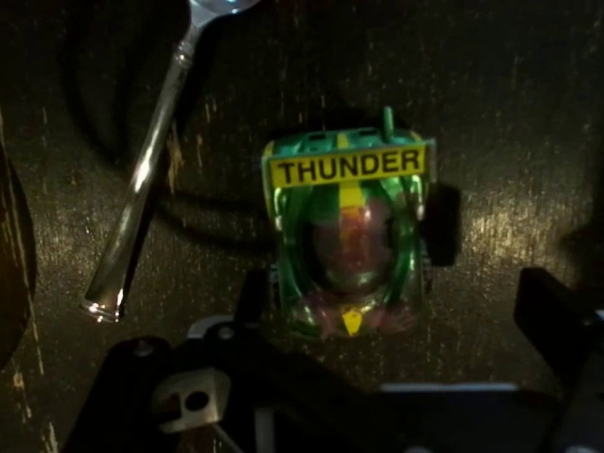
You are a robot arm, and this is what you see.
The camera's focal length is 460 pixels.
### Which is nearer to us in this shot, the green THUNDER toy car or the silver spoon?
green THUNDER toy car

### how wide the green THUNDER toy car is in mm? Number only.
46

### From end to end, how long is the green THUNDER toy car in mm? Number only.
68

